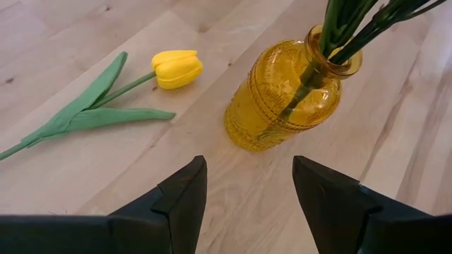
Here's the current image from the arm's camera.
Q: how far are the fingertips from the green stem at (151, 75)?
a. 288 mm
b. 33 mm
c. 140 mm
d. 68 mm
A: c
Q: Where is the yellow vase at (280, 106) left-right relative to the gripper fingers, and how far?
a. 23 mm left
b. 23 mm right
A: b
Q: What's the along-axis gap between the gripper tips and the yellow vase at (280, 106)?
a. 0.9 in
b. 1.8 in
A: b
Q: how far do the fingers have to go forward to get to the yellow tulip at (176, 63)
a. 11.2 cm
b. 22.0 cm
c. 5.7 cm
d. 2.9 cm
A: a
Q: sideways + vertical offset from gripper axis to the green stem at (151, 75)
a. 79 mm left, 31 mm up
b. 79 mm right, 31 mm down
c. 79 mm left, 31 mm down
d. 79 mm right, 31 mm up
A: a
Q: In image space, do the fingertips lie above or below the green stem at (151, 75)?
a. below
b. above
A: a
